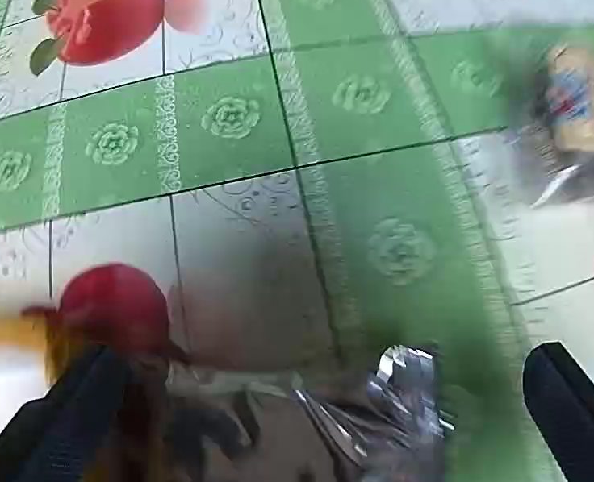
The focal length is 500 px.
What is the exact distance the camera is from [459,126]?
0.609ft

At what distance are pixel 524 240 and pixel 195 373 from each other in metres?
0.121

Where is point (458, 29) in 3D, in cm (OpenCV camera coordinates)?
(7.5, -9.8, 20.7)

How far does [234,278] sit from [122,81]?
104mm

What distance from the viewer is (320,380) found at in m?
0.132

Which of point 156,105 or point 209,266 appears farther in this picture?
point 156,105

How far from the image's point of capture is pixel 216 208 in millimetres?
175

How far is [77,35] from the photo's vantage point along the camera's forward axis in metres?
0.213

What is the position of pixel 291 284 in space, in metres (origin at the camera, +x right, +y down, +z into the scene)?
(-0.002, 0.015, 0.164)

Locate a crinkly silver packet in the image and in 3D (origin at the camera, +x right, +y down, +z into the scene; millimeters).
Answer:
(328, 476), at (8, 61, 119)

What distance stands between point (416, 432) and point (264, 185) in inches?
3.94

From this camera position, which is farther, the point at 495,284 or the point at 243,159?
the point at 243,159

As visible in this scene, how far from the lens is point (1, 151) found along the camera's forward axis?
188 millimetres

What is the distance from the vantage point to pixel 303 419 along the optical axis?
0.125 metres

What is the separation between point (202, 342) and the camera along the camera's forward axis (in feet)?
0.516

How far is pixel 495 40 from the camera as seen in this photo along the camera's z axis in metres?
0.205

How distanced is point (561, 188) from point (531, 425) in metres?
0.091

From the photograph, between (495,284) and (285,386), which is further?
(495,284)
